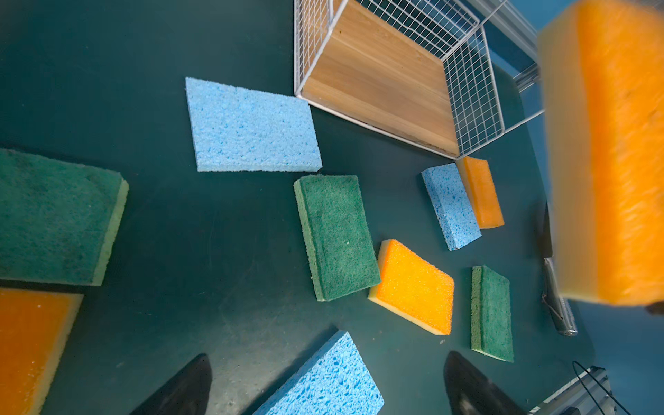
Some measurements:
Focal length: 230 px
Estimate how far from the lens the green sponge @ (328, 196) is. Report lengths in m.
0.230

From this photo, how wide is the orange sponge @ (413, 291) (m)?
0.069

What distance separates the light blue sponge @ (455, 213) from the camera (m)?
0.343

